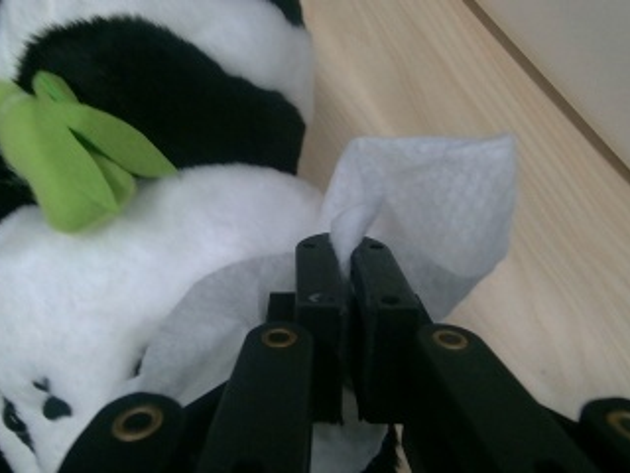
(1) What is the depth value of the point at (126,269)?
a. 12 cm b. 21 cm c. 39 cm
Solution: a
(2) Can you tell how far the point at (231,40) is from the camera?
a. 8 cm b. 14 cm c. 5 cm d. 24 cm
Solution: b
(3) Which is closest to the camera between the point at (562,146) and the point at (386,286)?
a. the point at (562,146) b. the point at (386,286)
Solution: b
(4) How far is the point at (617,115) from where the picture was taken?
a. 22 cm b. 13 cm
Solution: a
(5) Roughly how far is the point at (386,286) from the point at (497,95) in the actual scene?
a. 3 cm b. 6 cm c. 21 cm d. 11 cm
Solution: c
